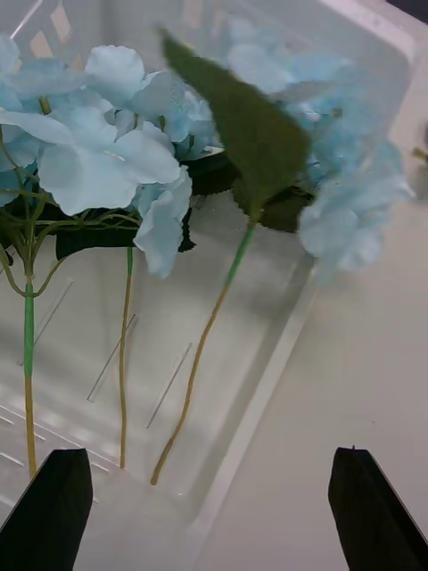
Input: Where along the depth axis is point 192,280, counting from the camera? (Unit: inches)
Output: Its depth is about 11.5 inches.
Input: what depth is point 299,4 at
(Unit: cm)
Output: Around 22.3 centimetres.
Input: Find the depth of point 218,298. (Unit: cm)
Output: Point 218,298 sits about 29.2 centimetres away.
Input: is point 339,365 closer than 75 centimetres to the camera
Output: Yes
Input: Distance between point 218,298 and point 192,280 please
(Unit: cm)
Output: Roughly 2.6 centimetres.
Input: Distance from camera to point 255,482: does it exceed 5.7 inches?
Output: Yes
